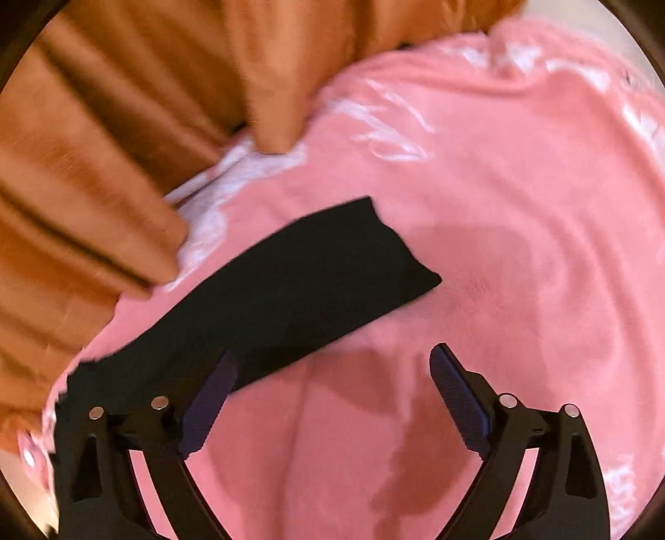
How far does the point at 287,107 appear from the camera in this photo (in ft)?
0.739

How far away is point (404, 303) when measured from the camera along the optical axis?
0.139 metres

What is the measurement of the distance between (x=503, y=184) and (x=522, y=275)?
3.03 inches

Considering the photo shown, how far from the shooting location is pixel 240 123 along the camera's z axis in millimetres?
317

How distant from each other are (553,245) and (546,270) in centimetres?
2.2

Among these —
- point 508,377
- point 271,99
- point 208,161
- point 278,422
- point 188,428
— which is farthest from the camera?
point 208,161

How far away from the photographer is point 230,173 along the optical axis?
280 millimetres

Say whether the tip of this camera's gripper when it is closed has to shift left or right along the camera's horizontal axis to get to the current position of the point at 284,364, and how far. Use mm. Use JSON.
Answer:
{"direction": "left", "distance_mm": 29}

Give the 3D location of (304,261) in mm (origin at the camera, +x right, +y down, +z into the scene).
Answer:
(-18, -11, 168)

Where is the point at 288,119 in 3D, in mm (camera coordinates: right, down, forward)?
(-47, -172, 236)

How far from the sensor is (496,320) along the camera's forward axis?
11.5 centimetres

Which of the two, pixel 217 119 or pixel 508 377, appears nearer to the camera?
pixel 508 377

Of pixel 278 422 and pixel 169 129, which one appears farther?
pixel 169 129

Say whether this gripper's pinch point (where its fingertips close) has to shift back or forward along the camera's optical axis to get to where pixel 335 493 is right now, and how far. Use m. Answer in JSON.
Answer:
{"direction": "back", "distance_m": 0.030}

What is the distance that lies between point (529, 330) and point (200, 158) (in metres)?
0.360

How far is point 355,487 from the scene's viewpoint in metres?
0.098

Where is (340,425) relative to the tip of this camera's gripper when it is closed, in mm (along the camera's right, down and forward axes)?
(3, 39, -12)

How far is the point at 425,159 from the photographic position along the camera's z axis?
18.7 cm

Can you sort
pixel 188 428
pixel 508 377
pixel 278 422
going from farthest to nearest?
pixel 278 422
pixel 508 377
pixel 188 428

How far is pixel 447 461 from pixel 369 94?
35.4cm

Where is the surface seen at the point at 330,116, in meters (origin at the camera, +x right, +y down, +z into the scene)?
(-0.002, -0.188, 0.256)

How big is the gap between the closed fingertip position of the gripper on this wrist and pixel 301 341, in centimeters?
2.5

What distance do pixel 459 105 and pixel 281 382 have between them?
1.034 ft

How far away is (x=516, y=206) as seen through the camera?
14.0 cm

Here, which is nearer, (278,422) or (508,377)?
(508,377)

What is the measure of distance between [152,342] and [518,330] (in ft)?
0.888

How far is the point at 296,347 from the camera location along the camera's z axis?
0.144 m
